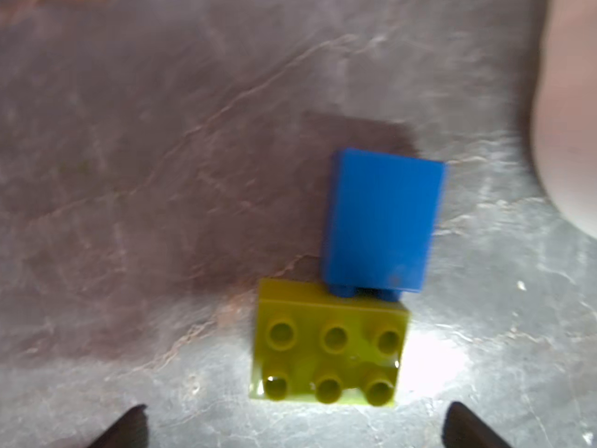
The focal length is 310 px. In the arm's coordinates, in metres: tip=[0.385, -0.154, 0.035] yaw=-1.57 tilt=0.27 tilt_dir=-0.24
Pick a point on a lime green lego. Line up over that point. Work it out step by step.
Lime green lego: pixel (329, 341)
Spot straight below the gripper: (289, 371)
Error right in the picture ~ 0.011 m
Error up in the picture ~ 0.022 m
Picture right, in the arm's axes = (cos(yaw), sin(yaw)) = (cos(-1.57), sin(-1.57)) = (0.001, -1.000)
Picture up, in the arm's axes = (-sin(yaw), cos(yaw)) = (1.000, 0.001)
Move = error right * picture right + error up * picture up = 0.011 * (0.001, -1.000) + 0.022 * (1.000, 0.001) = (0.022, -0.011) m
New position = tip + move = (0.385, -0.154) + (0.022, -0.011) = (0.407, -0.165) m
Length of the move = sqrt(0.022**2 + (-0.011)**2) = 0.025 m
Lined up before moving (within 0.02 m)? 0.025 >= 0.02, so no
